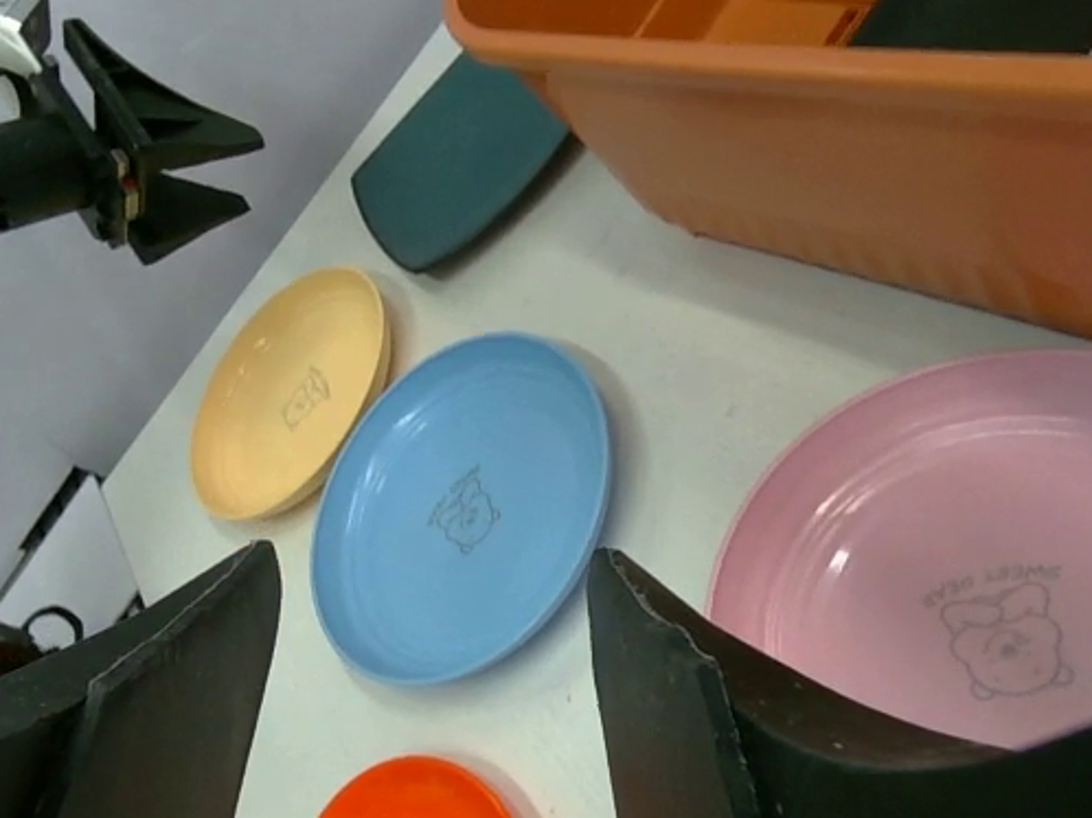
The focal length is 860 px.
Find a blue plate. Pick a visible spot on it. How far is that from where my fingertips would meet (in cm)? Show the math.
Where the fingertips would meet: at (431, 567), depth ≈ 14.9 cm
Blue plate: at (463, 503), depth ≈ 47.5 cm
Ahead = object depth − fingertip depth = 47.5 − 14.9 = 32.6 cm
Right of the fingertips ≈ 0.4 cm
Down from the fingertips ≈ 0.1 cm
Straight-line distance = √(ahead² + right² + down²) = √(32.6² + 0.4² + 0.1²) = 32.6 cm
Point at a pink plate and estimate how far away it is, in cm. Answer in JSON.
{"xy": [950, 569], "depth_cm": 30.6}
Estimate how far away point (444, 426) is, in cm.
50.8
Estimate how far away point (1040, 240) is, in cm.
25.9
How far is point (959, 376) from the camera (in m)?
0.315
